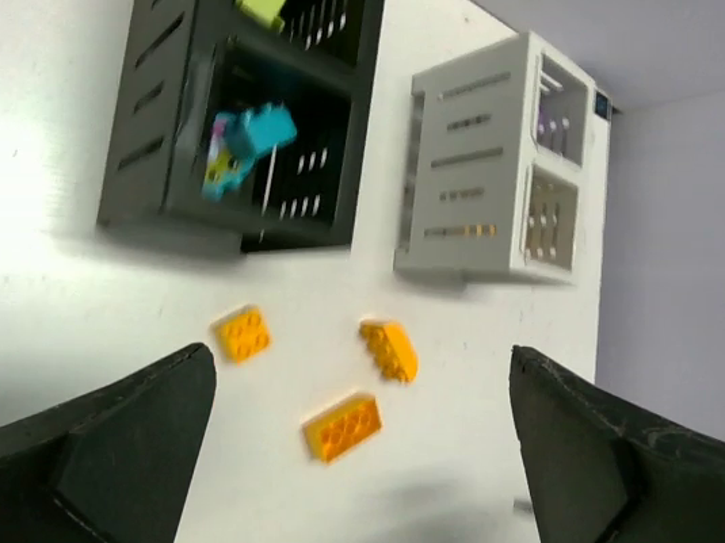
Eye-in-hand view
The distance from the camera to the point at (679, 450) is 7.3 centimetres.
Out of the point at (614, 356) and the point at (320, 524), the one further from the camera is the point at (614, 356).
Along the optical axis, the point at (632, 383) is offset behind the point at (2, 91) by 43.9 centimetres.
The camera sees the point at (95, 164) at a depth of 34.3 centimetres.
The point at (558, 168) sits 44.0 centimetres from the camera.
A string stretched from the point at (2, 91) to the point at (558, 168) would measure 39.1 centimetres.
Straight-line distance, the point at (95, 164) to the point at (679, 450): 35.6 centimetres.
